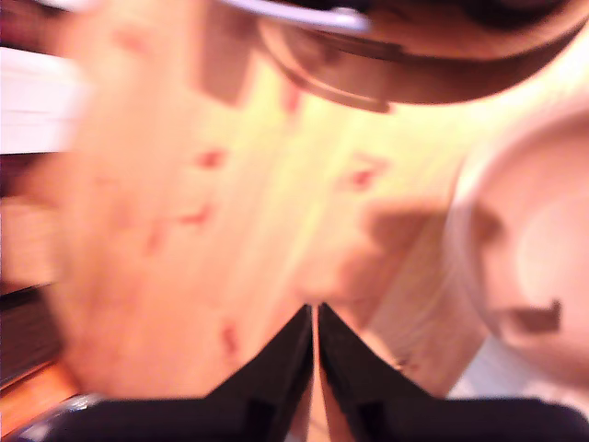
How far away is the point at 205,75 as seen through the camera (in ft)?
1.186

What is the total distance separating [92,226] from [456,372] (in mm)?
376

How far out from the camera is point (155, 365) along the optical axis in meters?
0.447

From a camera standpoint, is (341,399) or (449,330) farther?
(449,330)

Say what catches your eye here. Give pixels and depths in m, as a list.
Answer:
- pale round vessel [533, 249]: 0.302 m

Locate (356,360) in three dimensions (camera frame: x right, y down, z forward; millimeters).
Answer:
(13, 32, 93)

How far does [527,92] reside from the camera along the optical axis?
0.285 metres

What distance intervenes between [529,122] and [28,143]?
446mm

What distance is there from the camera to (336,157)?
33.9 centimetres

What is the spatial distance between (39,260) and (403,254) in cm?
39.5

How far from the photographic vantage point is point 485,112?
0.973ft

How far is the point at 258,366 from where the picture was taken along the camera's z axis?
9.2 cm

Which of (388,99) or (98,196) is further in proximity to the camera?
(98,196)

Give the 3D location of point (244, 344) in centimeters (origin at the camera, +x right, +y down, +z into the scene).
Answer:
(-5.2, 12.2, 40.5)

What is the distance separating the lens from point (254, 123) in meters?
0.356

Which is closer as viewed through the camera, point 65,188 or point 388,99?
point 388,99

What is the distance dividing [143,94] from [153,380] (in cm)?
29.8

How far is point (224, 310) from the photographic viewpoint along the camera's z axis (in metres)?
0.405
